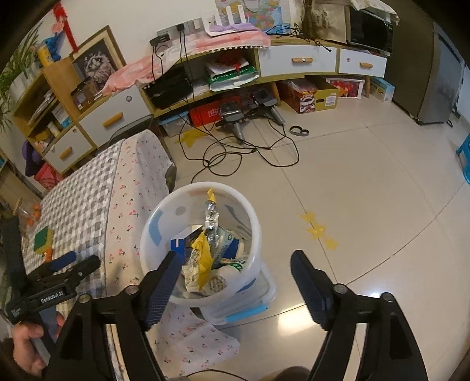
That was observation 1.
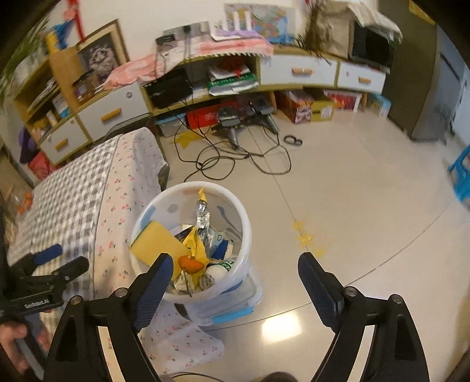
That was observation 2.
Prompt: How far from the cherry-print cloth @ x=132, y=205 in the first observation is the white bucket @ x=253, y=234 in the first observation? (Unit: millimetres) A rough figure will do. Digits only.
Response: 224

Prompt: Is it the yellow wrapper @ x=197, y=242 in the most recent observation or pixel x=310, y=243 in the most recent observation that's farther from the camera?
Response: pixel x=310, y=243 in the most recent observation

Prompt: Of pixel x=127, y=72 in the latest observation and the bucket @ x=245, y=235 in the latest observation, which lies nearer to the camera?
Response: bucket @ x=245, y=235 in the latest observation

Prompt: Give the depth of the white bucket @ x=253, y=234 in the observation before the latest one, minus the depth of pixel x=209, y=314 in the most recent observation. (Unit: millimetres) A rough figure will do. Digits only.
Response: -113

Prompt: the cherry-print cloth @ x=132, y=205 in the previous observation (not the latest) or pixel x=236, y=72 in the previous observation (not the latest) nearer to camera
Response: cherry-print cloth @ x=132, y=205 in the previous observation (not the latest)

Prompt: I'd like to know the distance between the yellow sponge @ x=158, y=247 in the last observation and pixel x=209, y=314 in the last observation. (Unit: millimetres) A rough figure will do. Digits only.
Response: 205

